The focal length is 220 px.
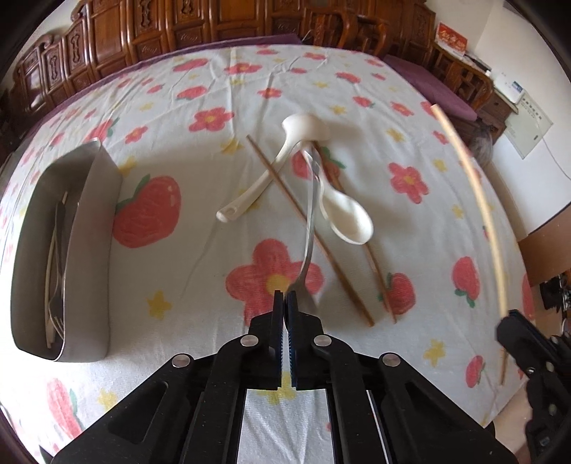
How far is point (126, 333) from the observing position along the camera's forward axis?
5.06 inches

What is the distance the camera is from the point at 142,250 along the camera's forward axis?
157 mm

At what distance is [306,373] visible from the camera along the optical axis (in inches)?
2.63

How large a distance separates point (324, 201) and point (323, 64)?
35.9 centimetres

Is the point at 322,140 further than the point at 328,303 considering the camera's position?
Yes

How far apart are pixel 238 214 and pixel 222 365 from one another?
12.2 cm

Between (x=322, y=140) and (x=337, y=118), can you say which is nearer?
(x=322, y=140)

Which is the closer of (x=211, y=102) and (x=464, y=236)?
(x=464, y=236)

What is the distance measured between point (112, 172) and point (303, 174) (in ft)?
0.635

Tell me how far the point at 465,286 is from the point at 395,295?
0.311 feet

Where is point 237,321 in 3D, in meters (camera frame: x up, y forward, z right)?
(-0.054, 0.143, -0.033)

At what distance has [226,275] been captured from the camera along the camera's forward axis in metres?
0.155

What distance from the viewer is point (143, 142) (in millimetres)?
209

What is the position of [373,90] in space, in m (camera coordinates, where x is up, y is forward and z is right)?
(0.271, 0.298, 0.158)

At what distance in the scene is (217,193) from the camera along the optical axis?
0.183 m

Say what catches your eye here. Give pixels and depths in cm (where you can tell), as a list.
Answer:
- white spoon [346,214]: 17.9 cm
- white ladle [278,164]: 19.6 cm
- metal tray [89,257]
- metal spoon [309,228]: 17.5 cm

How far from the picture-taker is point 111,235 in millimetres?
159

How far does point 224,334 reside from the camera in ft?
0.453
